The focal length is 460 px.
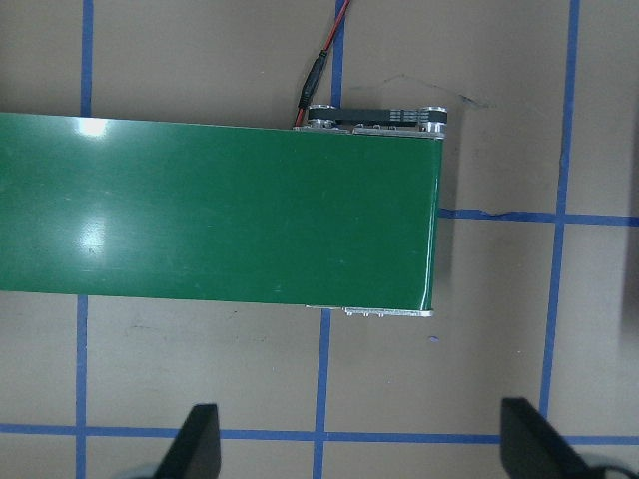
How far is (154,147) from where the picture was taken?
0.389 meters

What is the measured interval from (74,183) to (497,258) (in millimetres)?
406

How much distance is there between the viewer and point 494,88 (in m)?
0.464

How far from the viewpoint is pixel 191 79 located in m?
0.448

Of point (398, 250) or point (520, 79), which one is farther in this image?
point (520, 79)

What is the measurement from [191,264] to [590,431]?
1.499 ft

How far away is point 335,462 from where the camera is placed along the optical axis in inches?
19.16

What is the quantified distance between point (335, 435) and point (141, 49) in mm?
434

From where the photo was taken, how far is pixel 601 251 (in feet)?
1.587

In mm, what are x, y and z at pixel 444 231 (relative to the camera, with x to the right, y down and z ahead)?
(124, -8, 473)

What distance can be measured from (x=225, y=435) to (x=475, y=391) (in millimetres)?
267

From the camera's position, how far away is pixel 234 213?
0.397 meters

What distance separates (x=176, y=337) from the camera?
46.7 cm

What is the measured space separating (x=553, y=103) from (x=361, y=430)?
39.1cm

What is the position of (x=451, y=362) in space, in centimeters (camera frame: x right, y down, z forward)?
(13.5, 13.0, 48.5)

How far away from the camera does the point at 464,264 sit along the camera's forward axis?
1.565 ft

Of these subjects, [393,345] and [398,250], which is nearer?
[398,250]

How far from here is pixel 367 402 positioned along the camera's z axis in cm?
48.3

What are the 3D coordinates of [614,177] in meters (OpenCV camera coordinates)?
(0.302, -0.064, 0.478)

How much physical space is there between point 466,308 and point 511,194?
127mm

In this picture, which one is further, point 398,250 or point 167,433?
point 167,433
